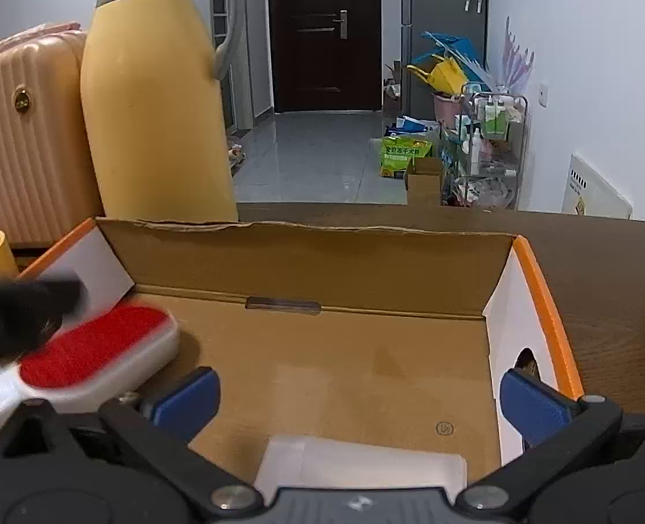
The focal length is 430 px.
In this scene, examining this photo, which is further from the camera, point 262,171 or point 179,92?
point 262,171

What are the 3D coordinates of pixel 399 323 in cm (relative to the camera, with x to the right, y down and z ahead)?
(5.3, 4.3, 29.3)

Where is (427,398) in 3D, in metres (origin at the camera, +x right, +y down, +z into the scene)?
(0.060, 0.079, 0.235)

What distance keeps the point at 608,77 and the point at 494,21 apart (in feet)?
5.058

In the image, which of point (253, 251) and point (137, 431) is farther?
point (253, 251)

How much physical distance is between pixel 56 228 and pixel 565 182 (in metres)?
1.431

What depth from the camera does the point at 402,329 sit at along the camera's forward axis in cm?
28.8

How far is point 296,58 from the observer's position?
13.475 feet

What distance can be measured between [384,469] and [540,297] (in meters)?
0.116

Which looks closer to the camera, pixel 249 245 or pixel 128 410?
pixel 128 410

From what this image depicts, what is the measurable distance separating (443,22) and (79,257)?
2.727m

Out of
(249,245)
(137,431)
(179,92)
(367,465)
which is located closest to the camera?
(137,431)

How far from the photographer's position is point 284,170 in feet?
9.691

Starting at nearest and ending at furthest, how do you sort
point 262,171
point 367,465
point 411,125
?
point 367,465, point 411,125, point 262,171

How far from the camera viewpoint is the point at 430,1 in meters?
2.303

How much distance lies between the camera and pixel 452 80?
2180 millimetres

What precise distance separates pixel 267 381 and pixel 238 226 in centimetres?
10.7

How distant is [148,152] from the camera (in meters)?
0.350

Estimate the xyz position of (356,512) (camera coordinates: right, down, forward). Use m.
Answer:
(0.004, 0.034, 0.052)

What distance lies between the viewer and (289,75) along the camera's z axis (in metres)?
4.214

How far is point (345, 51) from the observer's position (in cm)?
398.1

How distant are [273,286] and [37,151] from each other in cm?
28.5

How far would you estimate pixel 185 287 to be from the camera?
0.332 m
